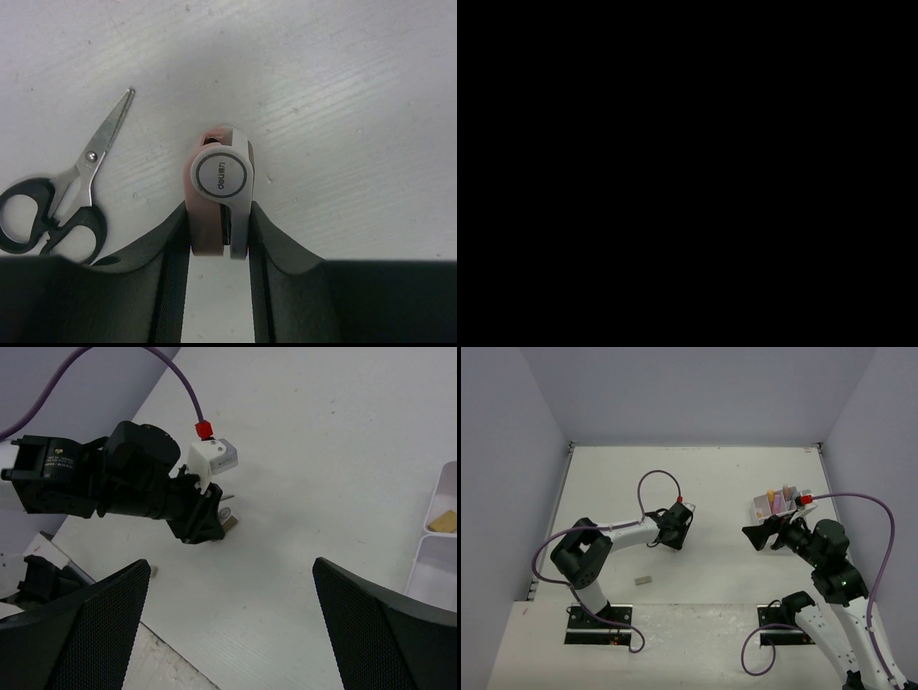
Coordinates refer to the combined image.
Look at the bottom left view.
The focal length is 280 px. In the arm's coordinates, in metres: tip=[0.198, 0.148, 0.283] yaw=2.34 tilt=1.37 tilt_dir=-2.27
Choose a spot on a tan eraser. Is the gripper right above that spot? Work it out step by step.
Tan eraser: at (444, 520)
Where the gripper would land: (326, 622)
Gap right in the picture ≈ 0.161 m
Gap up in the picture ≈ 0.107 m
Picture right, in the arm's axes = (cos(yaw), sin(yaw)) = (cos(2.34), sin(2.34)) = (-0.696, 0.718)
Picture up, in the arm's axes = (-sin(yaw), cos(yaw)) = (-0.718, -0.696)
Move = gap right × picture right + gap up × picture up = 0.161 × (-0.696, 0.718) + 0.107 × (-0.718, -0.696) = (-0.189, 0.041) m
Goal = tip + move = (0.198, 0.148) + (-0.189, 0.041) = (0.009, 0.189) m
Length of the move = √((-0.189)² + 0.041²) = 0.193 m
Lined up (within 0.02 m)? 0.193 ≥ 0.02, so no
